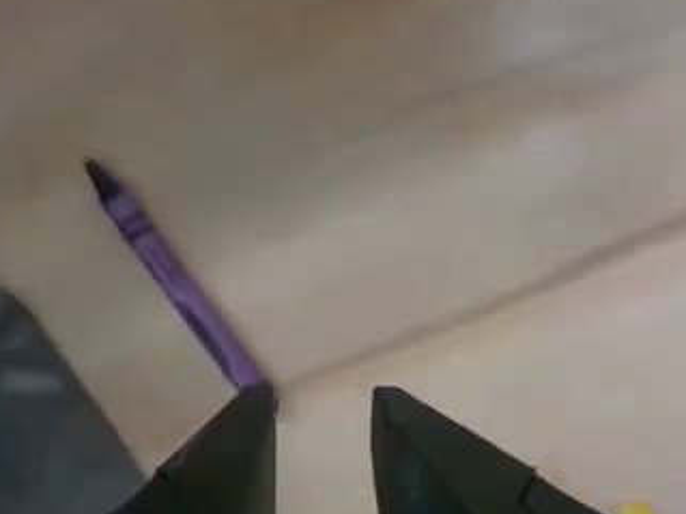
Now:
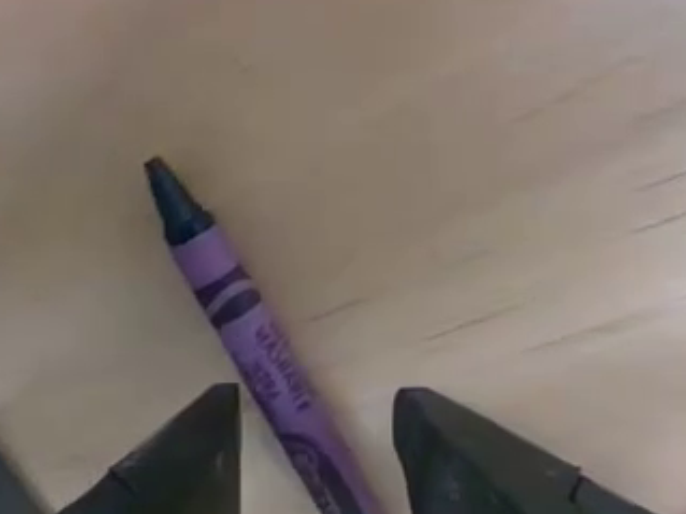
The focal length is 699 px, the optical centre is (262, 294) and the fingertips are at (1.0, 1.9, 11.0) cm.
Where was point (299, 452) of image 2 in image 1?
[184, 311]
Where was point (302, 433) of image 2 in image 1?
[184, 300]
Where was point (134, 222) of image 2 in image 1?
[85, 185]
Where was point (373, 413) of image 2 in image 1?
[229, 291]
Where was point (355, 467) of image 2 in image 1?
[220, 322]
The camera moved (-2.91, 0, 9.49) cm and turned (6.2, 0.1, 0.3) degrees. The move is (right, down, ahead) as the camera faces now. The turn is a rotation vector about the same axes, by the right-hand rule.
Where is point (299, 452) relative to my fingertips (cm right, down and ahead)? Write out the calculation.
In image 1: (184, 311)
Lens distortion: small
Without the rotation = (184, 311) rotated by (-6.2, -0.1, -0.3) degrees = (182, 388)
Parallax in x = 182 - 299 = -117 px
Pixels from centre = 182 - 262 = -80 px
Depth = (focal length × move right - pixels from centre × move ahead) / parallax = (699 × (-2.91) - (-80) × 9.49) / (-117) = (-2034.09 - (-759.2)) / (-117) = -1274.89 / (-117) = 10.9 cm
Right of the camera = (x - centre x) × depth / focal length = (299 - 262) × 10.9 / 699 = 0.6 cm
Down from the camera = (y - centre y) × depth / focal length = (452 - 294) × 10.9 / 699 = 2.5 cm
From the fingertips = (right, down, depth) - fingertips = (0.6, 2.5, 10.9) - (1.0, 1.9, 11.0) = (-0.4, 0.6, -0.1) cm
Between the fingers? yes
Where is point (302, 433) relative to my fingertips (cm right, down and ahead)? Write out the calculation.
In image 1: (184, 300)
Lens distortion: small
Without the rotation = (184, 300) rotated by (-6.2, -0.1, -0.3) degrees = (182, 376)
Parallax in x = 182 - 302 = -120 px
Pixels from centre = 182 - 262 = -80 px
Depth = (focal length × move right - pixels from centre × move ahead) / parallax = (699 × (-2.91) - (-80) × 9.49) / (-120) = (-2034.09 - (-759.2)) / (-120) = -1274.89 / (-120) = 10.6 cm
Right of the camera = (x - centre x) × depth / focal length = (302 - 262) × 10.6 / 699 = 0.6 cm
Down from the camera = (y - centre y) × depth / focal length = (433 - 294) × 10.6 / 699 = 2.1 cm
From the fingertips = (right, down, depth) - fingertips = (0.6, 2.1, 10.6) - (1.0, 1.9, 11.0) = (-0.4, 0.2, -0.4) cm
Between the fingers? yes
